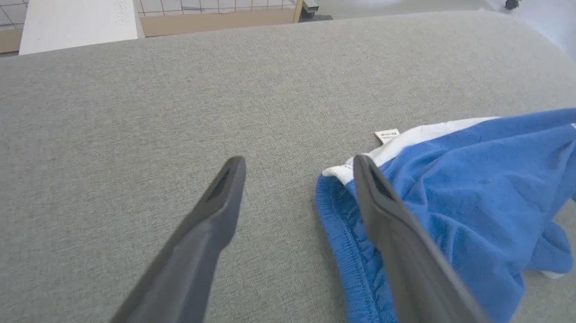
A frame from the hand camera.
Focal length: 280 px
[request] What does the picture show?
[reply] Two dark gripper fingers are over a grey-brown surface where a crumpled blue and white garment or cloth lies on the right.
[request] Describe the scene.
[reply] A blue piece of clothing or cloth with a white inner side and a small white tag lies bunched up on the right of a wide grey-brown surface. Two dark gripper fingers reach in from the bottom of the view, one of them overlapping the blue fabric. Along the top edge, a pale floor, a white panel and some wooden-looking edging are partly visible.
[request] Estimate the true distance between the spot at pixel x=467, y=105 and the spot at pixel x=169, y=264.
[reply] Best guess: 13.4 inches.
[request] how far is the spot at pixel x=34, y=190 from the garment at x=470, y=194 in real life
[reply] I get 11.5 inches.
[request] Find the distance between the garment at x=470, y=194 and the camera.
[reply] 7.1 inches or so.
